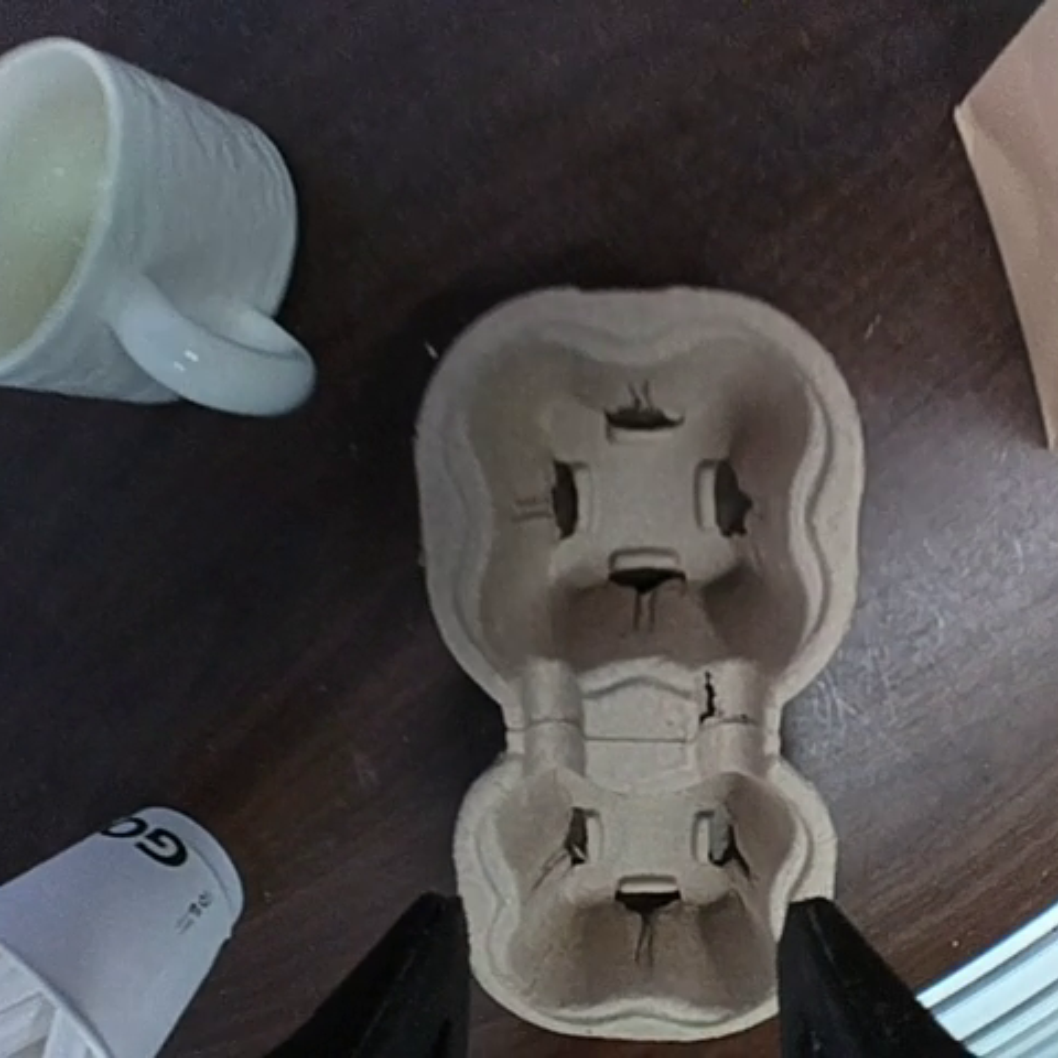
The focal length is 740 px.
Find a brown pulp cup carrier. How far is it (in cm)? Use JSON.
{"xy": [638, 461], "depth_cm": 20.9}
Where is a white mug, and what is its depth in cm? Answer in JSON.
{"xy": [104, 221], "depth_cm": 12.8}
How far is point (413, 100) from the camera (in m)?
0.199
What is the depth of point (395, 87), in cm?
19.8
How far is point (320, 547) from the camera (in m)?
0.224
